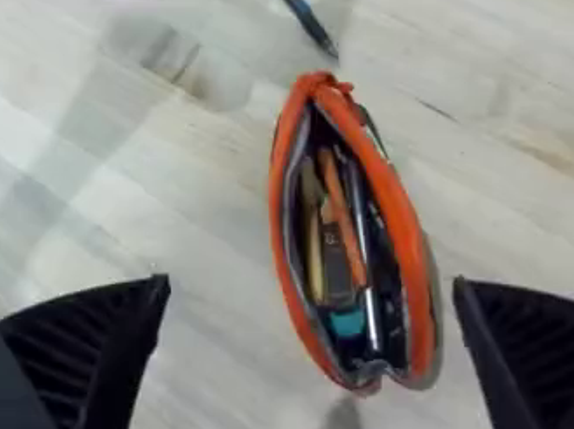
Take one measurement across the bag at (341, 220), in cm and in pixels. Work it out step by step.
True size ≈ 20.6 cm
Opposite edges: (300, 76), (384, 371)
Size in pixels = √((384 − 300)² + (371 − 76)²) = 307 px
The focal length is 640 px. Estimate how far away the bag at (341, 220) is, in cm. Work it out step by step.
Depth = focal length × true size ÷ size in pixels = 640 × 20.6 ÷ 307 = 42.9 cm
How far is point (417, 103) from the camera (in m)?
0.514
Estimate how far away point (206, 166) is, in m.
0.529
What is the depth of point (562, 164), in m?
0.477
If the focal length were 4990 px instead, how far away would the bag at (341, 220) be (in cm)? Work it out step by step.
Depth = focal length × true size ÷ size in pixels = 4990 × 20.6 ÷ 307 = 334.8 cm
